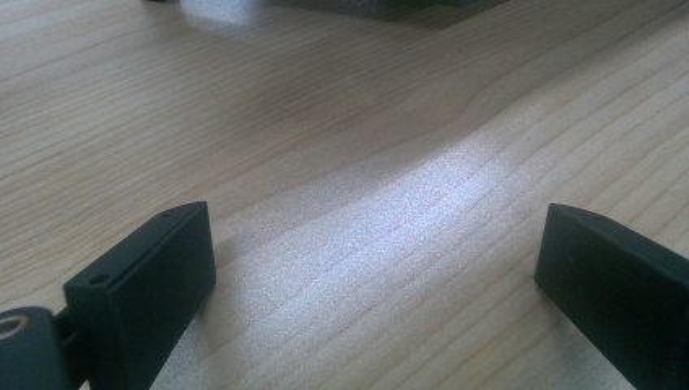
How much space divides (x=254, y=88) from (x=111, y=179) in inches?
2.95

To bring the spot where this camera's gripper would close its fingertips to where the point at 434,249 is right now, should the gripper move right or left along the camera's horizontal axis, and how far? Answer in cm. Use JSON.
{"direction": "right", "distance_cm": 2.3}

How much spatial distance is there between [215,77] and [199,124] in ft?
0.102

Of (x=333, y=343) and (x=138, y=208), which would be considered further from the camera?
(x=138, y=208)

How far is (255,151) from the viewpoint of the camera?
0.502 feet

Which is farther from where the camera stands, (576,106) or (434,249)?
(576,106)

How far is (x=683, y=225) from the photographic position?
0.434ft

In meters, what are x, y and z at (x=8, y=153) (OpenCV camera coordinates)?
(-0.148, -0.019, 0.155)

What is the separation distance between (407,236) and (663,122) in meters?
0.132

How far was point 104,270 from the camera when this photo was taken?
64mm

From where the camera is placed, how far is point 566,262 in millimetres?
86

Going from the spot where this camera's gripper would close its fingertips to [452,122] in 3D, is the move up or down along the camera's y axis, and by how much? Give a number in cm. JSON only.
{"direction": "up", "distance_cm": 4.0}

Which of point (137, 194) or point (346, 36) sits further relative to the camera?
point (346, 36)

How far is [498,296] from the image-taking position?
0.395 feet

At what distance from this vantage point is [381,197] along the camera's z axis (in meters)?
0.141

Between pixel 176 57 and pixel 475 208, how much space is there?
0.167 m

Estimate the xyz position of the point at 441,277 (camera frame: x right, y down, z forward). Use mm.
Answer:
(34, 29, 124)

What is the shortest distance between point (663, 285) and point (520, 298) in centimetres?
6.0

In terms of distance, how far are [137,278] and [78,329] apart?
11 mm

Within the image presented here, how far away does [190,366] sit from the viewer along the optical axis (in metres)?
0.111

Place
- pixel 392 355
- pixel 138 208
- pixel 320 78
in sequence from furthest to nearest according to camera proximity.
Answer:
1. pixel 320 78
2. pixel 138 208
3. pixel 392 355

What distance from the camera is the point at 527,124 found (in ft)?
0.518

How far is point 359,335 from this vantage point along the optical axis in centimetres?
11.5

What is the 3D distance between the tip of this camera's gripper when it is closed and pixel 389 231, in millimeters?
22

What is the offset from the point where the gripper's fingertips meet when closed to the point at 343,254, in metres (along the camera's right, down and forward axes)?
(-0.010, 0.014, 0.015)

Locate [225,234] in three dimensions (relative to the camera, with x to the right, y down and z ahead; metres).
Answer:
(-0.045, 0.015, 0.134)

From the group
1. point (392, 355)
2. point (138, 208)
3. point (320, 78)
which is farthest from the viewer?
point (320, 78)
